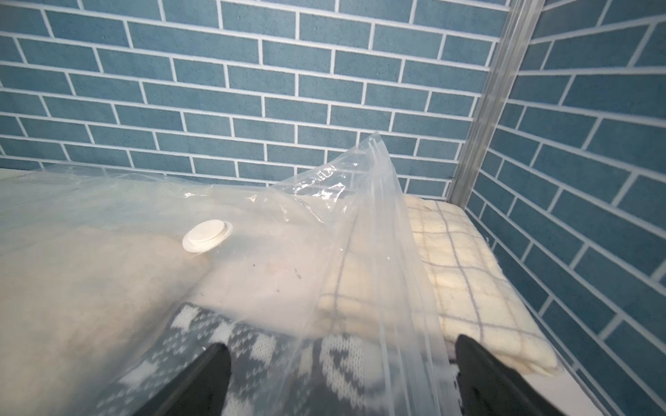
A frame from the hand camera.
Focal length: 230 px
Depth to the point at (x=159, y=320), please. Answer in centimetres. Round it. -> 21
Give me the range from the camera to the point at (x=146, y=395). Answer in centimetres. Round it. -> 15
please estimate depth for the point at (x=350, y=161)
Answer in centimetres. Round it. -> 47
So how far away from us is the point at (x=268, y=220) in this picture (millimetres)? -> 393
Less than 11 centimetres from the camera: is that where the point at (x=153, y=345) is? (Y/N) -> N.
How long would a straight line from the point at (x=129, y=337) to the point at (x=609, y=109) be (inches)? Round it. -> 21
